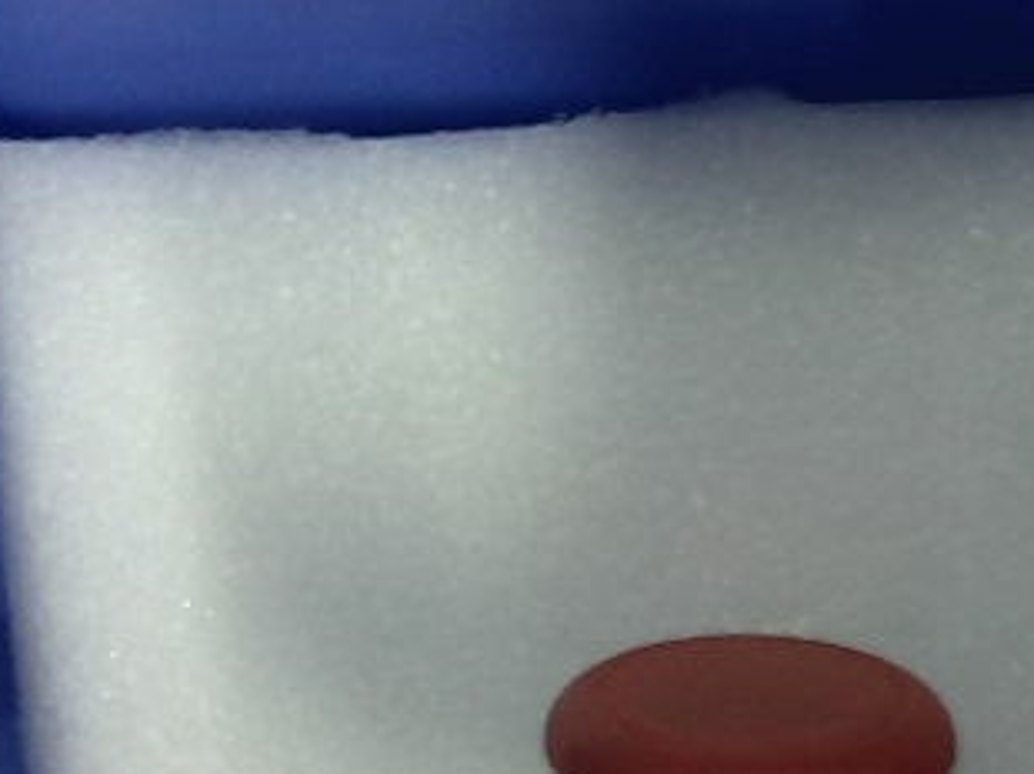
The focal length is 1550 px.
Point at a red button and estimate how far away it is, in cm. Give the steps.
Position in the image: (752, 752)
Edge pixels: (548, 753), (952, 753)
Apparent span = 952 - 548 = 404 px
Actual span ~ 3.9 cm
Depth = focal length * actual span / apparent span = 1550 * 3.9 / 404 = 15.0 cm
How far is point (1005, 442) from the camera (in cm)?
16.8
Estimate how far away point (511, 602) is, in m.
0.171
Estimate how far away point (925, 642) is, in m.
0.170
